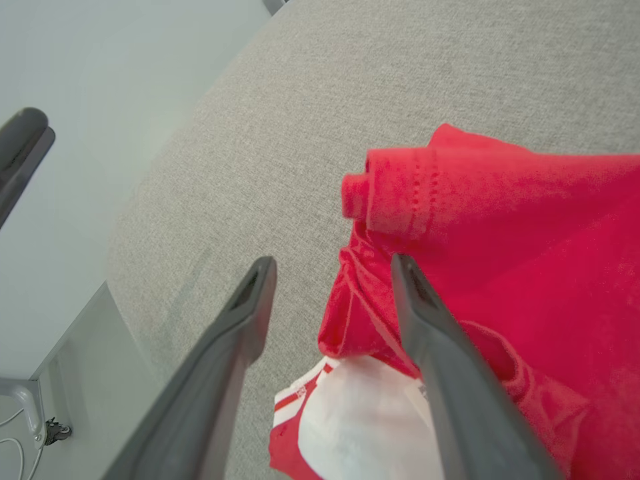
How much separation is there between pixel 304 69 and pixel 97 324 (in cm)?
112.3

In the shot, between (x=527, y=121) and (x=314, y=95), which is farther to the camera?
(x=314, y=95)

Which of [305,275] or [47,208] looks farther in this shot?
[47,208]

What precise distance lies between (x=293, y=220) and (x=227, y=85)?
0.25 metres

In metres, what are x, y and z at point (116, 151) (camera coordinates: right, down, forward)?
(-0.515, -0.224, 0.819)

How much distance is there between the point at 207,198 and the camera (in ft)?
0.94

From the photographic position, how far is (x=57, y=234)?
0.71m

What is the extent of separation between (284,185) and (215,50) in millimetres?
816

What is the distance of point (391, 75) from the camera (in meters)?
0.24

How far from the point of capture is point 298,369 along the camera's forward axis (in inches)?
7.00

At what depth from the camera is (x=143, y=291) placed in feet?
0.95

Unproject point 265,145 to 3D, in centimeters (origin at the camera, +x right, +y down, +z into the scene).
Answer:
(-4.6, -8.0, 27.6)

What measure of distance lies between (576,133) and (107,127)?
94.6cm

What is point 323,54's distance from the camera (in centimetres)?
29.8

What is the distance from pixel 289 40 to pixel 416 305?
35.9 centimetres

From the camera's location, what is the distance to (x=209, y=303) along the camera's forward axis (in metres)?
0.23

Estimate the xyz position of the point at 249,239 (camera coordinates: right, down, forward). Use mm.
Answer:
(-51, -1, 237)

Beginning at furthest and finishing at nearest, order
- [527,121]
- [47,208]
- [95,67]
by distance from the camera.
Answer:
1. [95,67]
2. [47,208]
3. [527,121]

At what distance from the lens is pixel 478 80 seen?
0.642ft

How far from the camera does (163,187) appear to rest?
0.34m

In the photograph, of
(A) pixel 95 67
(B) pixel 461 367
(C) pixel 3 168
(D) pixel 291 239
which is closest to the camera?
(B) pixel 461 367

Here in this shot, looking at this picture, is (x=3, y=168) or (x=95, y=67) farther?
(x=95, y=67)
